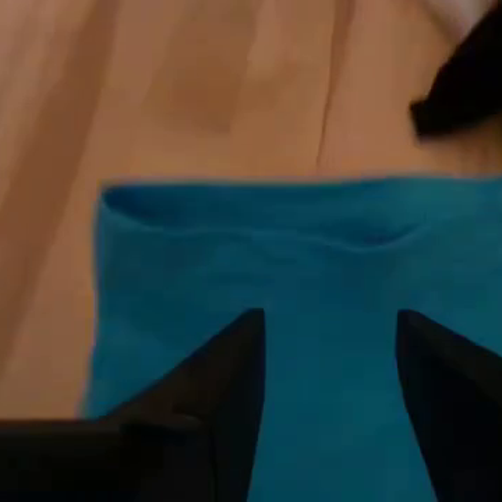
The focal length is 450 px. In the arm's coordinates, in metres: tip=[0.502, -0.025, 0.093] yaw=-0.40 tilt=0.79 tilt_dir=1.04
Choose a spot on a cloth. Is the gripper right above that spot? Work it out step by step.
Cloth: at (329, 347)
Going straight down, the gripper lands at: (299, 389)
Gap right in the image: about 0.013 m
Gap up in the image: about 0.018 m
Image right, in the arm's axes = (cos(yaw), sin(yaw)) = (cos(-0.40), sin(-0.40)) = (0.921, -0.389)
Image up, in the arm's axes = (-sin(yaw), cos(yaw)) = (0.389, 0.921)
Move = gap right * image right + gap up * image up = 0.013 * (0.921, -0.389) + 0.018 * (0.389, 0.921) = (0.019, 0.012) m
New position = tip + move = (0.502, -0.025) + (0.019, 0.012) = (0.521, -0.013) m
Length of the move = sqrt(0.019^2 + 0.012^2) = 0.022 m
Lined up (within 0.02 m)? 0.022 >= 0.02, so no
